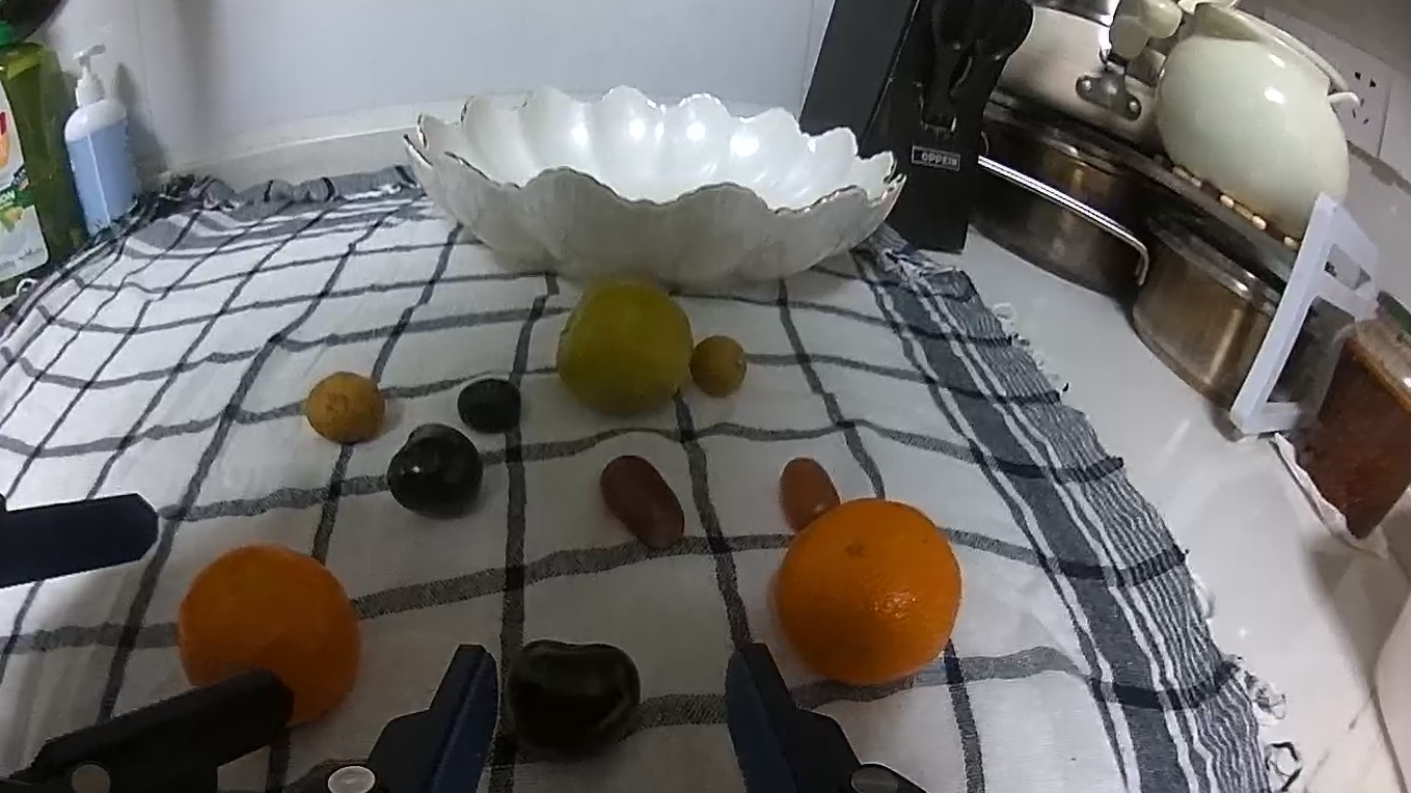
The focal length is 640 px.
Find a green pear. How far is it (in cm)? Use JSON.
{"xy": [623, 343], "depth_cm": 20.5}
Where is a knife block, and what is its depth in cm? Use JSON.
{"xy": [923, 82], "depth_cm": 32.0}
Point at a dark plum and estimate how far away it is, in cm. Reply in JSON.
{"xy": [571, 689], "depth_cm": 12.7}
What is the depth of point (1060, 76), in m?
0.320
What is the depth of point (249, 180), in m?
0.443
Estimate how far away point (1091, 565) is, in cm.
18.0
